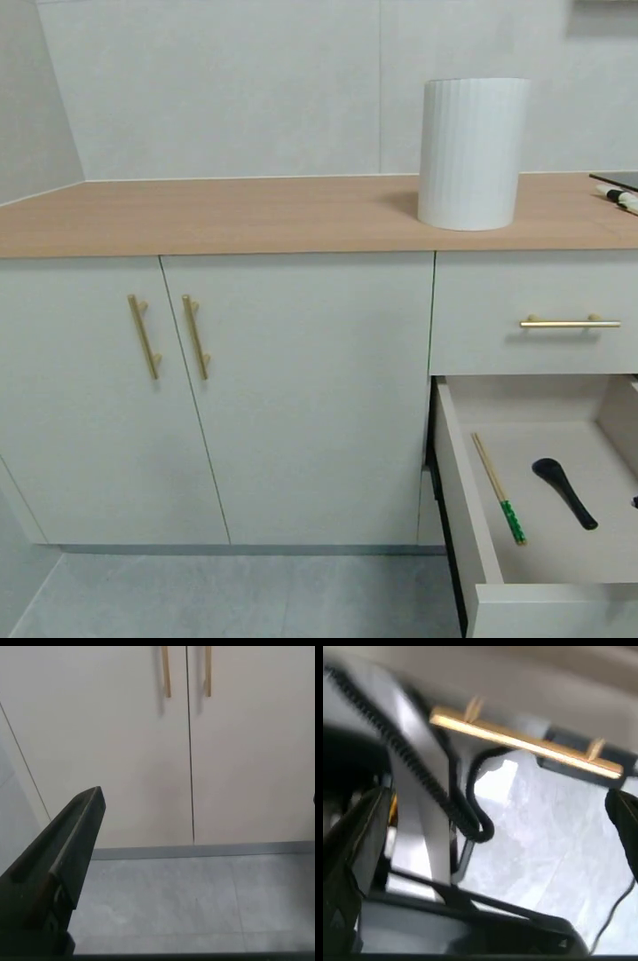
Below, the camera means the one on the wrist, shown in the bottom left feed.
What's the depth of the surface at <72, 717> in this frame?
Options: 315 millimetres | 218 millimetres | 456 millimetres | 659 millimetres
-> 659 millimetres
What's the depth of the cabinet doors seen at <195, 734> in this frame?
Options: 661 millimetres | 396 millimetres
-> 661 millimetres
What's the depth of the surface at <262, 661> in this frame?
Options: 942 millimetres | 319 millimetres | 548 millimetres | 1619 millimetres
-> 548 millimetres
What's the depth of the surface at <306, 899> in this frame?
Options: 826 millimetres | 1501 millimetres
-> 826 millimetres
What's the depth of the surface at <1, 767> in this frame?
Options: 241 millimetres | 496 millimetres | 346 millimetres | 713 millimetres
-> 713 millimetres
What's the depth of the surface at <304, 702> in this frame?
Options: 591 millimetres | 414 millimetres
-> 591 millimetres
